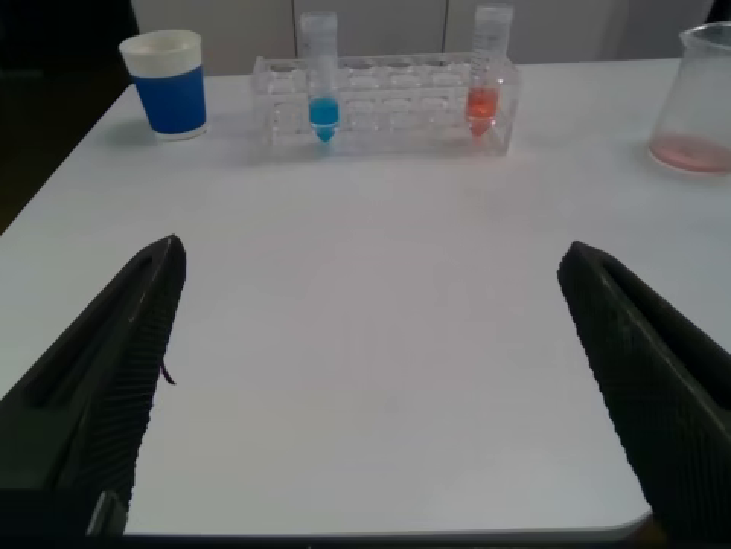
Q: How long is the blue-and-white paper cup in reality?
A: ~4.2 inches
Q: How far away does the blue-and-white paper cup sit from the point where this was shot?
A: ~17.7 inches
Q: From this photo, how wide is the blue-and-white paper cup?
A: ~2.5 inches
